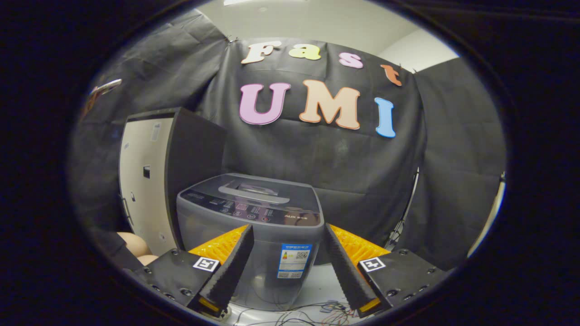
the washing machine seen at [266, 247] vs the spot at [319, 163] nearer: The washing machine seen at [266, 247]
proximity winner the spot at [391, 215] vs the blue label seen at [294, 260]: The blue label seen at [294, 260]
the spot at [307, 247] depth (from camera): 22.4 cm
